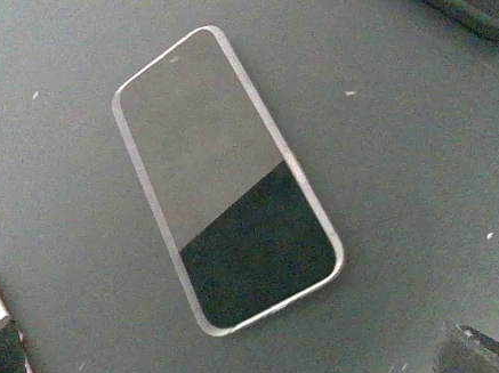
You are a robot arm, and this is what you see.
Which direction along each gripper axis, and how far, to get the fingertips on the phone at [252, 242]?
right by 1.1cm, down by 3.6cm, forward by 10.2cm
